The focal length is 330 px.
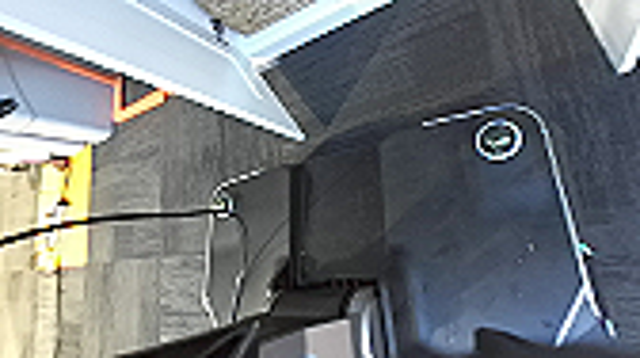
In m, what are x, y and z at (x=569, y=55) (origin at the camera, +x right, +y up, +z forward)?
(0.515, 0.252, 0.658)

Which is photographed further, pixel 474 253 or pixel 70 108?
pixel 70 108

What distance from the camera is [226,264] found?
70.1 centimetres

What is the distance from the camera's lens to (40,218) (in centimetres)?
193.3

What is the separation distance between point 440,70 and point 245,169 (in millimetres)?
644

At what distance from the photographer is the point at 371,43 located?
35.46 inches

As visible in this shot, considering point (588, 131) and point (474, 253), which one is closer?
point (474, 253)

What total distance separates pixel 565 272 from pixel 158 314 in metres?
1.273

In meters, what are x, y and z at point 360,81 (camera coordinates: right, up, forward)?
(0.134, 0.273, 0.908)

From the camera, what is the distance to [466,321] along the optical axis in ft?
1.408

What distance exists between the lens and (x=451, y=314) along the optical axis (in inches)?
17.37

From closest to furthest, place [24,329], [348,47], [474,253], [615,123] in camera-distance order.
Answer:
[474,253]
[615,123]
[348,47]
[24,329]

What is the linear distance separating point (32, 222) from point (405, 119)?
2298mm

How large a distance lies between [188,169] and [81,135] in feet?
2.330

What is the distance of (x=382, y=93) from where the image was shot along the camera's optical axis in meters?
0.868

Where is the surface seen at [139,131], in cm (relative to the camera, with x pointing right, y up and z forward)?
(-75.5, 22.2, 146.0)

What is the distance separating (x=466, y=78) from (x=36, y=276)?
2.364m

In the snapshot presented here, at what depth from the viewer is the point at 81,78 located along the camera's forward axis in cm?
148.3

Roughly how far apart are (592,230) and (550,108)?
0.810ft

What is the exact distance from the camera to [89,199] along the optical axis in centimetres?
165.6

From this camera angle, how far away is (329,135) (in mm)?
943

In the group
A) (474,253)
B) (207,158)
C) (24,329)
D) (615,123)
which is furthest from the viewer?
(24,329)

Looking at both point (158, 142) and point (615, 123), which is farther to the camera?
point (158, 142)
